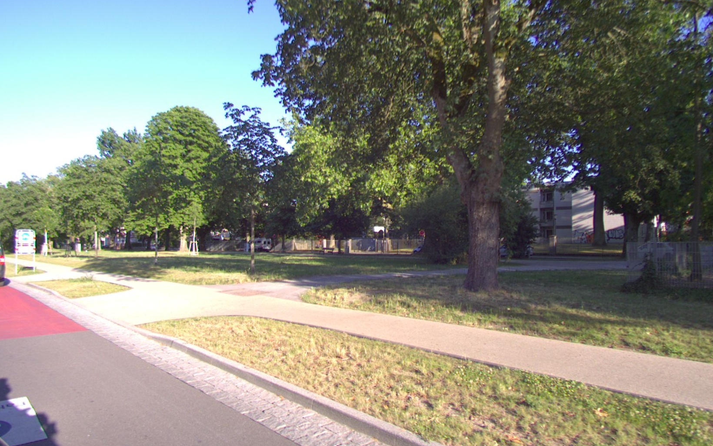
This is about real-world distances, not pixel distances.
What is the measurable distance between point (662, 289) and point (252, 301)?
888 cm

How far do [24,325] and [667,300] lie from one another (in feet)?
38.7

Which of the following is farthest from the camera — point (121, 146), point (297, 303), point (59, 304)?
point (121, 146)

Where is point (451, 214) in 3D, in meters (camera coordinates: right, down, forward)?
(4.65, -0.38, 21.51)

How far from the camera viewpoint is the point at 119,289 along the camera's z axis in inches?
533

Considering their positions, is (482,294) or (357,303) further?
(357,303)

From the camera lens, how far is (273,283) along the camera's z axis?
14187 millimetres

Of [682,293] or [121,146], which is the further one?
[121,146]

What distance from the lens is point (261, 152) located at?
1650 centimetres

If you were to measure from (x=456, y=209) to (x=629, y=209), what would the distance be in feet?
39.3

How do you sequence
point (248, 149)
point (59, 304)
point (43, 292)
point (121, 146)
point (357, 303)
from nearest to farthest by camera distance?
point (357, 303) → point (59, 304) → point (43, 292) → point (248, 149) → point (121, 146)

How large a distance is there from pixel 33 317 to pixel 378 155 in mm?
9373

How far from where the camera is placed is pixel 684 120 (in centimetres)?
1338

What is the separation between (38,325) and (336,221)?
3571cm

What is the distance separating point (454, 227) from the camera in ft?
72.0

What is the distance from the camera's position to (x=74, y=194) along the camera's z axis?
92.2 ft

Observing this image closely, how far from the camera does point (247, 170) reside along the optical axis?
15.4 metres

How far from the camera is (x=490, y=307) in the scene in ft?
25.4

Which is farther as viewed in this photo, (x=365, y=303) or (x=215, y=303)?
(x=215, y=303)

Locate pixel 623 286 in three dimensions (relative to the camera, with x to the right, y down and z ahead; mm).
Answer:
(6297, 1451, 10364)

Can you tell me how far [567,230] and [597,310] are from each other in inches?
2569

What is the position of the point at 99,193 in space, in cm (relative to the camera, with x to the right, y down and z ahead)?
(-1843, -202, 3073)

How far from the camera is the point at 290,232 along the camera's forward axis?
49.9 meters
